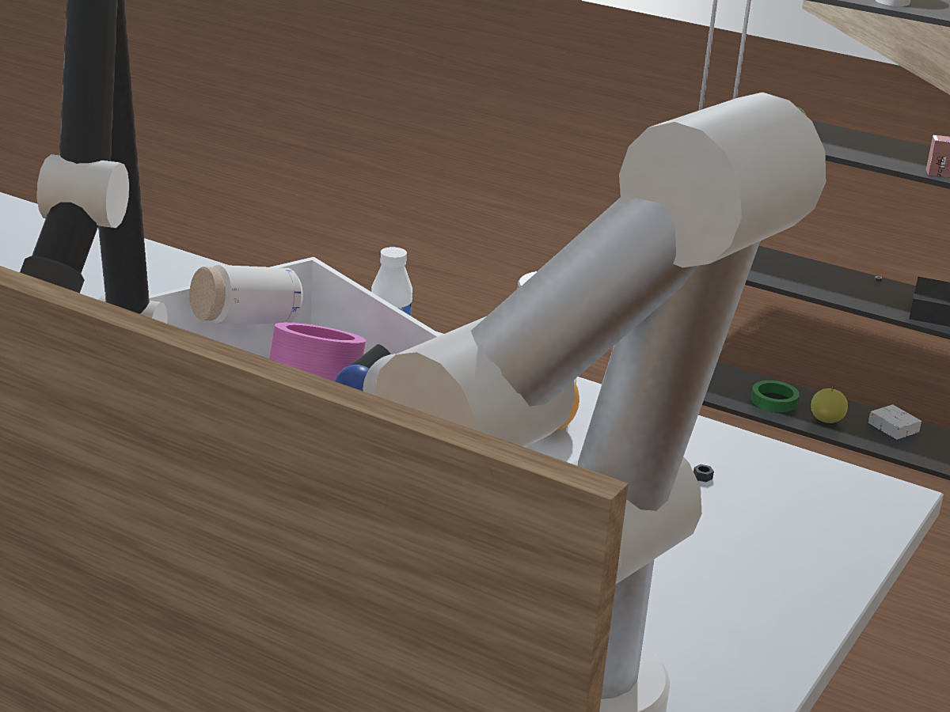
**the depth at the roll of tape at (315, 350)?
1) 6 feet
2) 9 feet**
1) 6 feet

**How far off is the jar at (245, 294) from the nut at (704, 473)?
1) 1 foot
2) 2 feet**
2) 2 feet

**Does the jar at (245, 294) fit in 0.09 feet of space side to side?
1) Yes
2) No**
2) No

